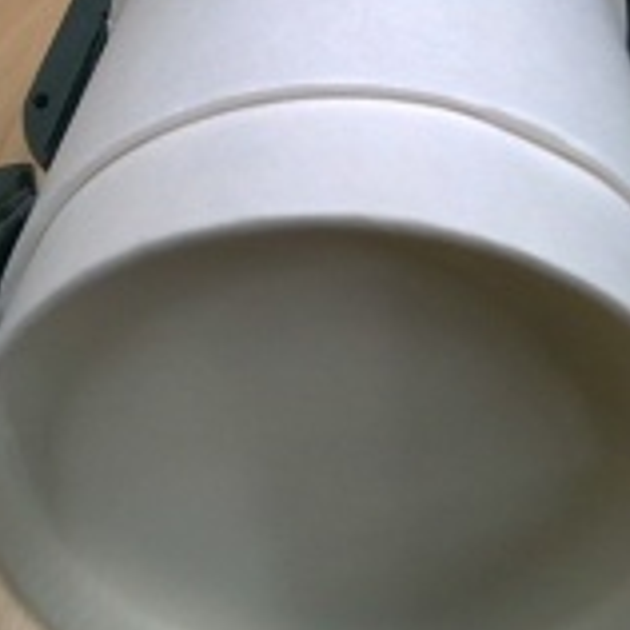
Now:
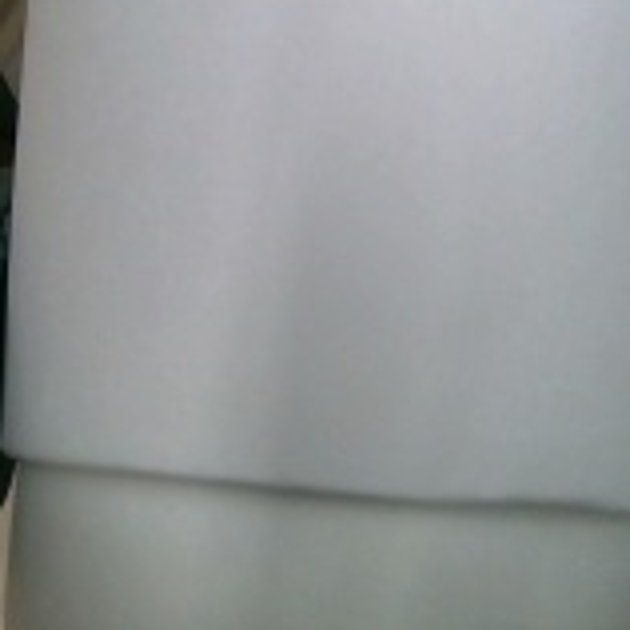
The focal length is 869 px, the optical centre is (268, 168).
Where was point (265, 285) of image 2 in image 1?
out of view
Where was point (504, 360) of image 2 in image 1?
out of view
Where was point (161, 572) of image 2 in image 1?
out of view
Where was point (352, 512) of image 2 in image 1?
out of view
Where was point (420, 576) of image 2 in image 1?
out of view
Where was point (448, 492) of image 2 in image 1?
out of view
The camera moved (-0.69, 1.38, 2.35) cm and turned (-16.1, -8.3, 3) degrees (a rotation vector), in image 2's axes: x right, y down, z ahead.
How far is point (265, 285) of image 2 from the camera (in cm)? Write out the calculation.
In image 1: out of view, so can't triangulate
Estimated depth ≈ 6.3 cm
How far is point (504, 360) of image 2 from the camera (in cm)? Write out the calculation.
In image 1: out of view, so can't triangulate
Estimated depth ≈ 6.2 cm
